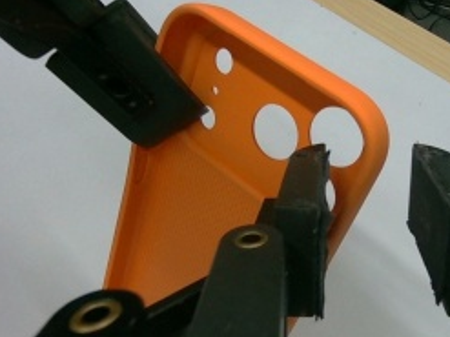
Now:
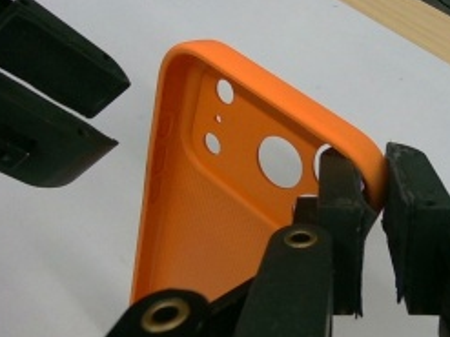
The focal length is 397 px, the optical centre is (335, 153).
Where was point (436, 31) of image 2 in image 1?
[449, 63]
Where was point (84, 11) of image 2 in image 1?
hidden
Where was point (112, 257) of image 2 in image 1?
hidden
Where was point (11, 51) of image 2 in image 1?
moved
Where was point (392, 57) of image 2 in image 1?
[412, 83]
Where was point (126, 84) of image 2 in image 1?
moved
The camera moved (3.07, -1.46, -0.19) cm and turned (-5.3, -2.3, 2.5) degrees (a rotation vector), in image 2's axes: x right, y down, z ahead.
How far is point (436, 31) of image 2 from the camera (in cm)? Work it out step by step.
Same point in image 1: (449, 63)
Lens distortion: small
Without the rotation = (449, 63) rotated by (5.3, 2.3, -2.5) degrees = (465, 17)
Disparity in x = 465 − 436 = 29 px
Pixels from centre = 465 − 335 = 130 px
Depth = (focal length × move right − pixels from centre × move ahead) ÷ disparity = (397 × 3.07 − 130 × (-0.19)) ÷ 29 = (1218.79 − (-24.7)) ÷ 29 = 1243.49 ÷ 29 = 42.9 cm
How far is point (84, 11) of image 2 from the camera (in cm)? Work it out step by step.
Same point in image 1: hidden, so can't triangulate
Depth ≈ 35.3 cm
